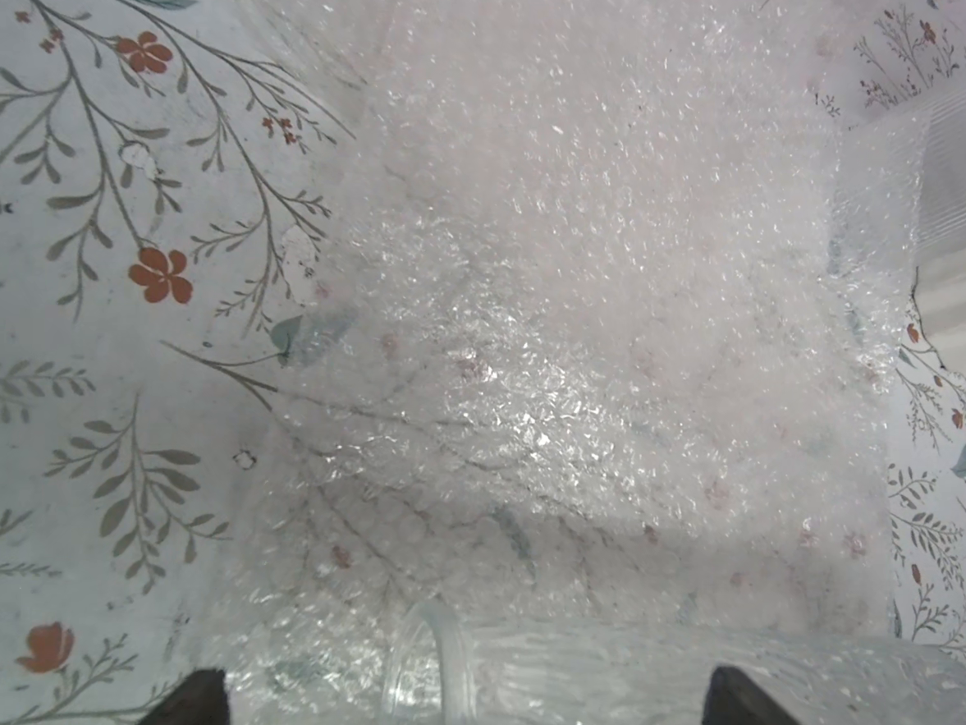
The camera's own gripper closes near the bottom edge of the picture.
Measured along the approach axis, the fingertips are short of the bubble wrap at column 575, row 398 by 5.2 inches.
Taken left-right from the claw, the bubble wrap is located 1.4 inches to the right.
